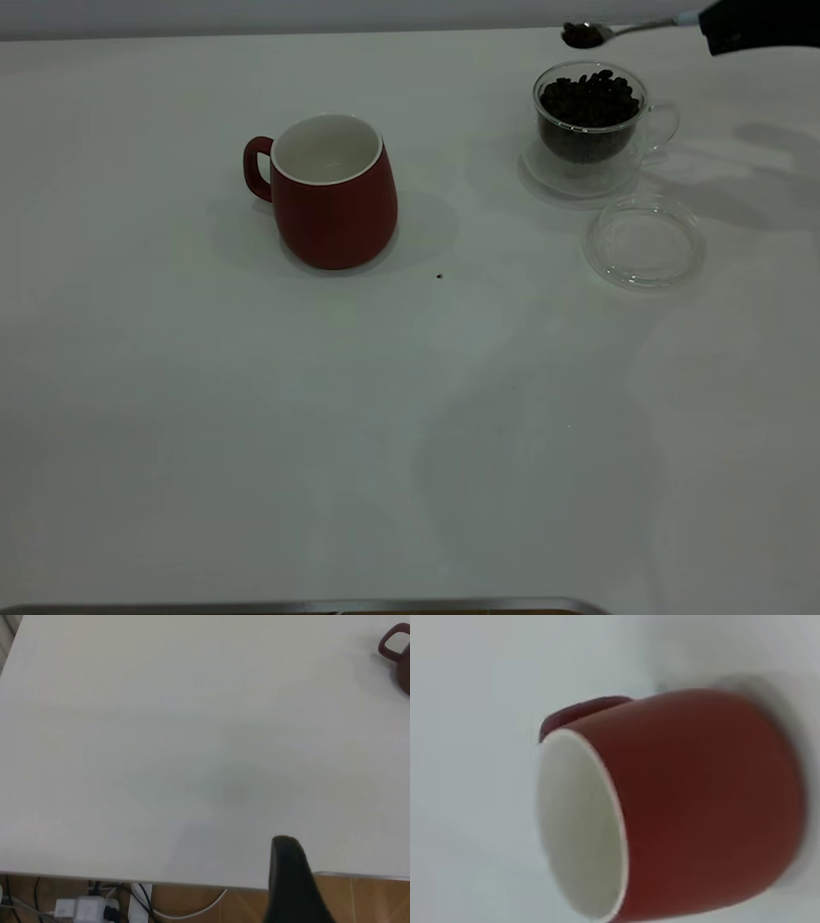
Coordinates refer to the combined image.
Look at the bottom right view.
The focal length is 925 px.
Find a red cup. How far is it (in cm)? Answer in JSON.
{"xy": [676, 803], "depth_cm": 33.7}
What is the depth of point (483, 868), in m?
0.72
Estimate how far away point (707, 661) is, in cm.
41.0
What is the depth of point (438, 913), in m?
0.86
